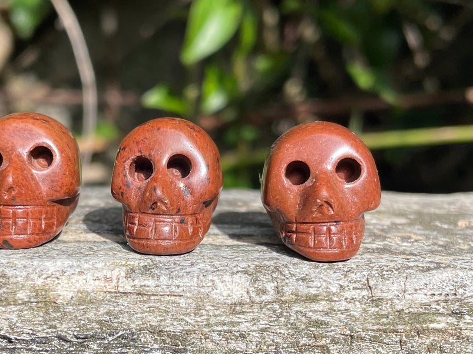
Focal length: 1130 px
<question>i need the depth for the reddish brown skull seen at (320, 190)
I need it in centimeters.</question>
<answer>The camera is 19.9 centimeters from the reddish brown skull seen at (320, 190).</answer>
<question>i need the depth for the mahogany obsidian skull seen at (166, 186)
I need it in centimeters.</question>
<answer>The camera is 20.2 centimeters from the mahogany obsidian skull seen at (166, 186).</answer>
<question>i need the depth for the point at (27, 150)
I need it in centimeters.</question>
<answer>The camera is 20.8 centimeters from the point at (27, 150).</answer>
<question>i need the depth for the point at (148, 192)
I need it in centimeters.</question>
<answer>The camera is 20.3 centimeters from the point at (148, 192).</answer>
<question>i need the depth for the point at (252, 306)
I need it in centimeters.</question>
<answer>The camera is 19.7 centimeters from the point at (252, 306).</answer>
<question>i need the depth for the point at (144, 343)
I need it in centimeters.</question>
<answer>The camera is 19.5 centimeters from the point at (144, 343).</answer>
